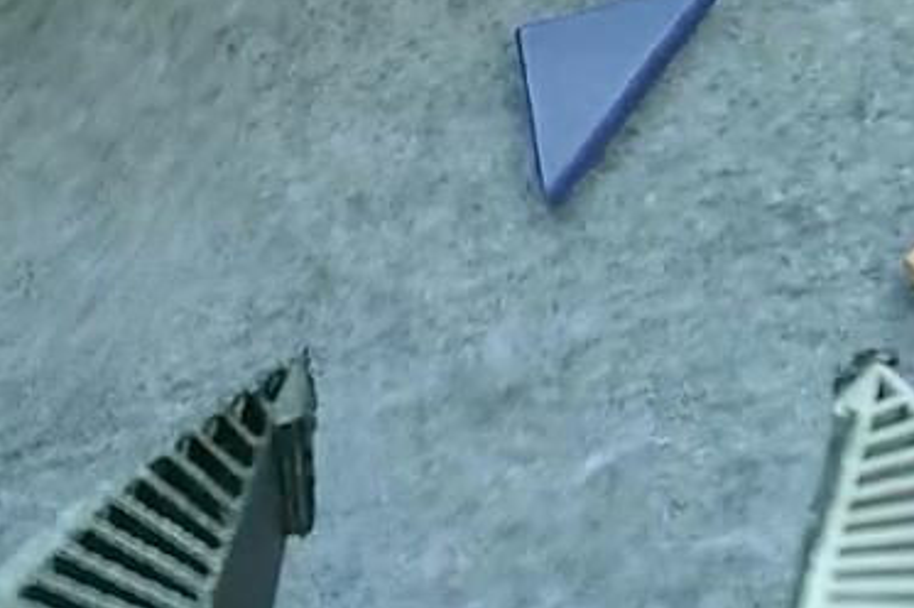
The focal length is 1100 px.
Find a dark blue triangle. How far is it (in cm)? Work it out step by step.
Location: (591, 62)
Endpoints: (540, 22), (641, 99)
Span in the image = √((641 - 540)² + (99 - 22)²) = 127 px
Real span ≈ 3.2 cm
Distance = focal length · real span / span in the image = 1100 · 3.2 / 127 = 27.7 cm
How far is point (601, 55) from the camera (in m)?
0.259
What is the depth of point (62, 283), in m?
0.298
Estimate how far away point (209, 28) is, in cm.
32.0
